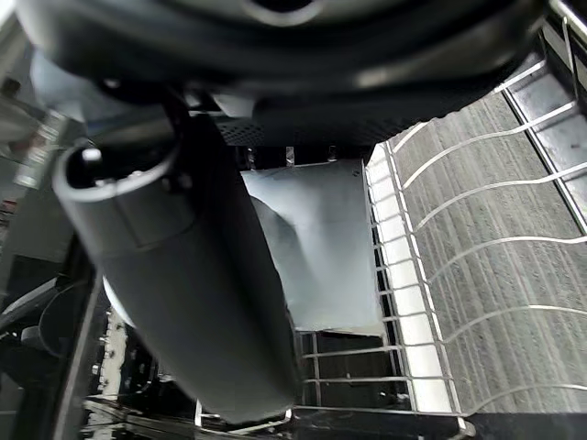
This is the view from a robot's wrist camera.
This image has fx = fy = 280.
Find the distance between the spot at (452, 15) and the camera. In mm, please. Return JSON.
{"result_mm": 41}

If I drew a straight line from the spot at (452, 15) to the spot at (201, 367), how long would it be? In mm, please. Return JSON.
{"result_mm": 84}

How far from the camera would you say the spot at (128, 283) is? In mm, please. Return JSON.
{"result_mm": 52}

is the spot at (370, 148) more distant from the lens than the spot at (116, 136)
Return JSON.
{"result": true}

please estimate depth for the spot at (201, 367)
In mm, please. Return JSON.
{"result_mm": 65}

Please report the distance between the lens and the spot at (198, 236). In mm, please. Return JSON.
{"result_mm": 52}

Report the point-to-point distance between the spot at (128, 283) and the spot at (116, 136). In mm, please. Return JSON.
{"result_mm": 27}

Camera-to-spot at (341, 291) range? In mm, please. Return JSON.
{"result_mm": 101}

